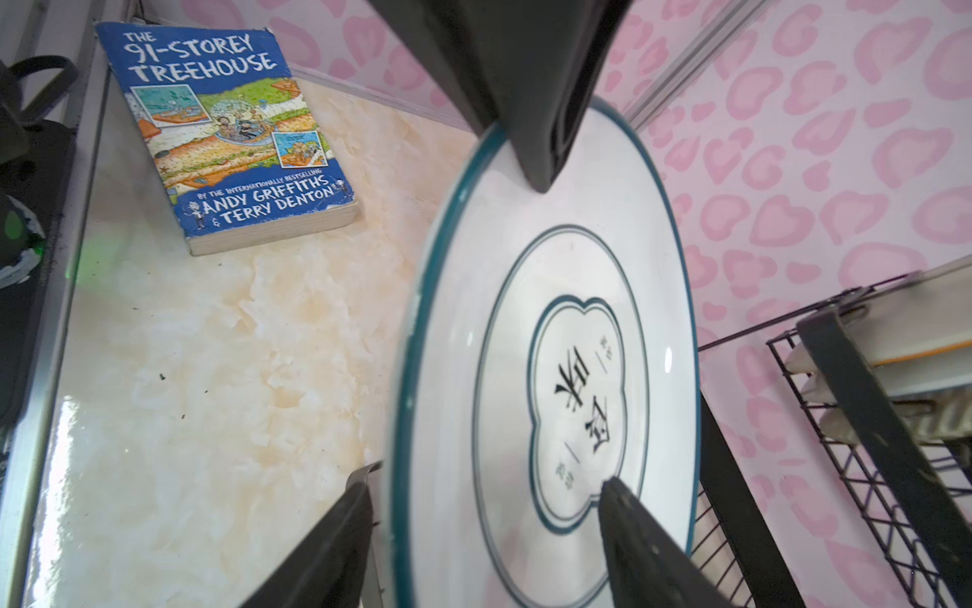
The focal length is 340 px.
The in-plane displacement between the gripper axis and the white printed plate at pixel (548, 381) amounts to 0.9 inches right and 0.5 inches up.
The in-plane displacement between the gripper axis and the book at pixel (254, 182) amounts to 7.3 inches left and 1.8 inches up.
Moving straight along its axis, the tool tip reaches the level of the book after 9.2 inches.
